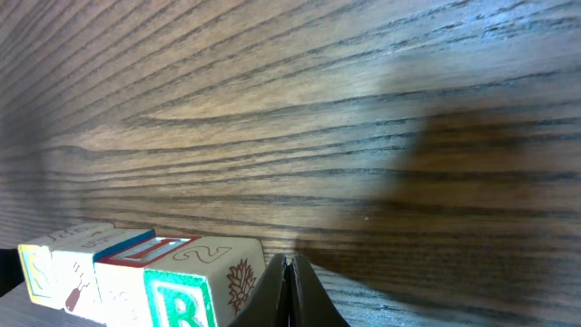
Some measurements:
- Checking: how far is the spot at pixel 536,96 from my camera right now?
A) 0.04 meters B) 0.07 meters
- B
- Give me the direct distance from the spot at pixel 175,87 to the spot at pixel 427,298.
A) 0.20 meters B) 0.33 meters C) 0.12 meters D) 0.54 meters
- C
- From the camera's point of view, is the spot at pixel 121,128 more than 0.3 meters away?
A) Yes B) No
- B
- I wonder if the spot at pixel 175,87 is further away from the camera than the spot at pixel 427,298.
A) No B) Yes
- B
- Which is the more distant of the spot at pixel 238,20 and the spot at pixel 471,226?
A) the spot at pixel 471,226 B) the spot at pixel 238,20
- B
- Guess how far the spot at pixel 556,140 is from the lens.
A) 0.19 meters B) 0.12 meters C) 0.07 meters D) 0.32 meters
- C
